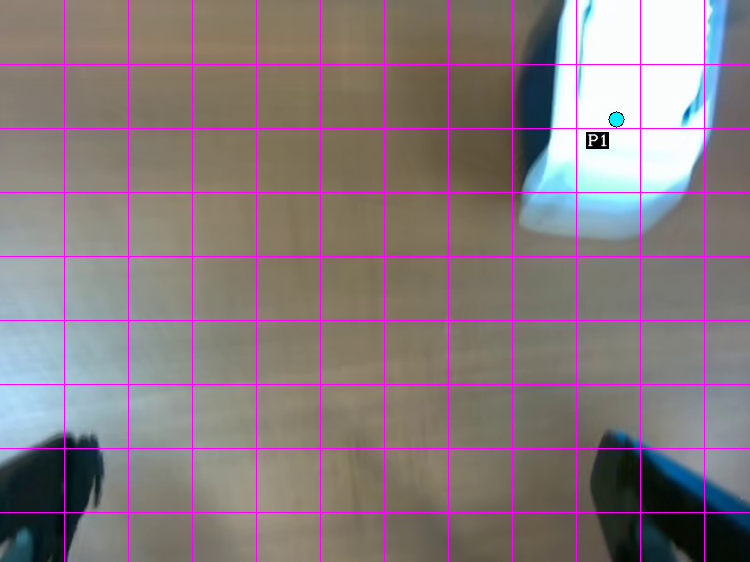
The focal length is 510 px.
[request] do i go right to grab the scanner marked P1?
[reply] Yes.
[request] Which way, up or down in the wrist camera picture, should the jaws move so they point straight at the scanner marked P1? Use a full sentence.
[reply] In the wrist camera image, pointing straight at the scanner marked P1 requires the gripper to move up.
